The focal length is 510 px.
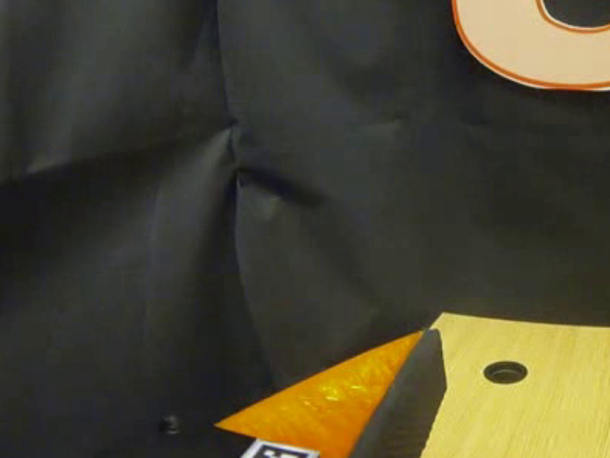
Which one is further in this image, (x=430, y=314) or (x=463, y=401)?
(x=430, y=314)

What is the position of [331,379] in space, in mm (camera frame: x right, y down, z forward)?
(3, 47, 135)

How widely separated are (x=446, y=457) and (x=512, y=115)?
0.43m

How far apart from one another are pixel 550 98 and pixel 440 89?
135 millimetres

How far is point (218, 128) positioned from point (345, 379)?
1.482 feet

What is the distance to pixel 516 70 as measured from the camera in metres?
0.47

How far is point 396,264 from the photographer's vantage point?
0.65 m

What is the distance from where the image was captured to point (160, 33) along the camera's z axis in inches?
18.62

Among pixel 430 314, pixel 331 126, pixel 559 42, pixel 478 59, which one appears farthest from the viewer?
pixel 430 314

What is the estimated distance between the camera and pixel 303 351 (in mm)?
645

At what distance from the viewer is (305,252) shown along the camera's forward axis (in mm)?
613

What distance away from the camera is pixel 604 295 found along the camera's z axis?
543 mm

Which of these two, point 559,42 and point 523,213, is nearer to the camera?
point 559,42

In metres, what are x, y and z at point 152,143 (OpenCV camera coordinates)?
(-0.162, -0.083, 0.492)

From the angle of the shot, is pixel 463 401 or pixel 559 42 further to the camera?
pixel 463 401

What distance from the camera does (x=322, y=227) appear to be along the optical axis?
0.61 m

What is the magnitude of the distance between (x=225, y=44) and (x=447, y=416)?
0.52 m

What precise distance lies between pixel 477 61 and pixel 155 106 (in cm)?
36.0

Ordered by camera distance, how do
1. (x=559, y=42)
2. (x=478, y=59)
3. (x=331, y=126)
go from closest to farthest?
(x=559, y=42) < (x=478, y=59) < (x=331, y=126)

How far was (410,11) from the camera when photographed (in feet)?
1.74

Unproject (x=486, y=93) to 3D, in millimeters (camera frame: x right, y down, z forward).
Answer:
(201, -174, 514)

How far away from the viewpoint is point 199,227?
0.54 metres

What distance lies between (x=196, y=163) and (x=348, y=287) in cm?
25.8
